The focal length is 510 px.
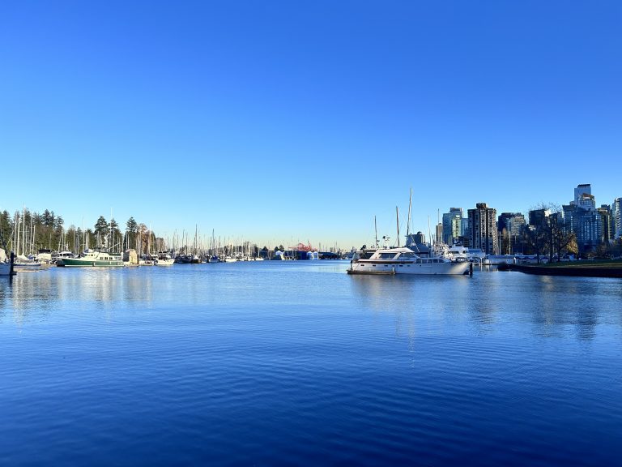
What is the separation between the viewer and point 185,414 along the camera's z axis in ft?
49.4

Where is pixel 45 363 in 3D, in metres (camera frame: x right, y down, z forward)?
(-11.28, 5.53, 21.89)

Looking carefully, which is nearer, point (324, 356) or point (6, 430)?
point (6, 430)

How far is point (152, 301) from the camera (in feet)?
180

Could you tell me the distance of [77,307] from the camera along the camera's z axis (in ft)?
152

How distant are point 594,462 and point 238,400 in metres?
9.94

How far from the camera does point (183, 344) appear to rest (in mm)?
26656

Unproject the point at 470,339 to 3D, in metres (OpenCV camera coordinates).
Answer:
(8.88, 5.89, 28.72)

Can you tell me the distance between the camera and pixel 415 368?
21.2 m

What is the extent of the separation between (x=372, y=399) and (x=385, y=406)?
0.84 meters

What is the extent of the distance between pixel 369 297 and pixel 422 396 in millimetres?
45787

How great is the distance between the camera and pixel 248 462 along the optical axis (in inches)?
460

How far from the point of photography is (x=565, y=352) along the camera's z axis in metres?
24.9

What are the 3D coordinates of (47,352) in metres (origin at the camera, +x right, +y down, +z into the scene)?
(-12.51, 5.63, 24.44)

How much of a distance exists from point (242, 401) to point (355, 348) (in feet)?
34.8

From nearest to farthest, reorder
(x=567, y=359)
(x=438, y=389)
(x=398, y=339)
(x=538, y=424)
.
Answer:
(x=538, y=424)
(x=438, y=389)
(x=567, y=359)
(x=398, y=339)

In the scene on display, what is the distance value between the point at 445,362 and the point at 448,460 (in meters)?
10.9

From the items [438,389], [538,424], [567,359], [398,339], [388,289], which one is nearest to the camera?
[538,424]

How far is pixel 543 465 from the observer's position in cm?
1152

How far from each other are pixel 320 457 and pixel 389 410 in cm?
408

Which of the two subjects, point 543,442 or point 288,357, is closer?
point 543,442

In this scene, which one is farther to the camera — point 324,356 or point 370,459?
point 324,356

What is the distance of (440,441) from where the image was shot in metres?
13.0
